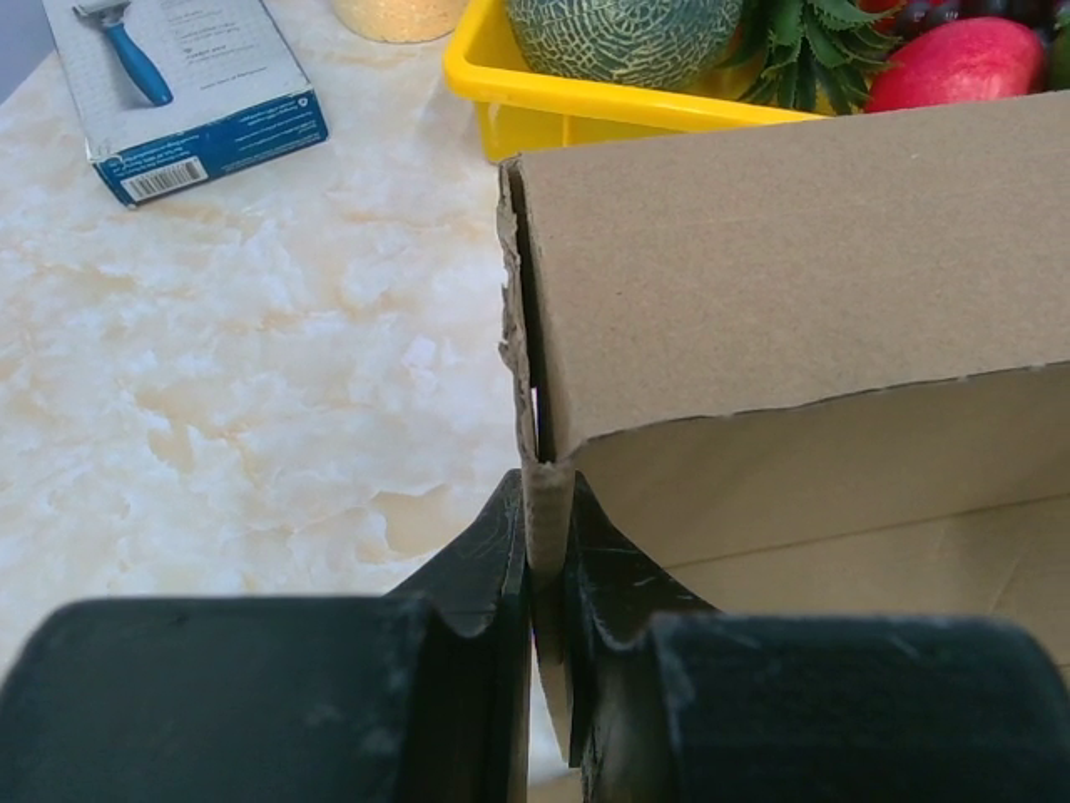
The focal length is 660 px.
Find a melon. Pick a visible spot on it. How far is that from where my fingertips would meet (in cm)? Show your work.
Where the fingertips would meet: pixel (547, 487), depth ≈ 14.9 cm
Melon: pixel (632, 42), depth ≈ 29.4 cm
Ahead = object depth − fingertip depth = 29.4 − 14.9 = 14.5 cm
Right of the fingertips ≈ 4.0 cm
Down from the fingertips ≈ -18.2 cm
Distance = √(ahead² + right² + down²) = √(14.5² + 4.0² + (-18.2)²) = 23.6 cm
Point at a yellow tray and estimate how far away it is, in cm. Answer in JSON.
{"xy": [529, 109], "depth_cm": 30.7}
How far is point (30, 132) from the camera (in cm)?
37.2
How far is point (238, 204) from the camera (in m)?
0.344
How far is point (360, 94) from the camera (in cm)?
38.6
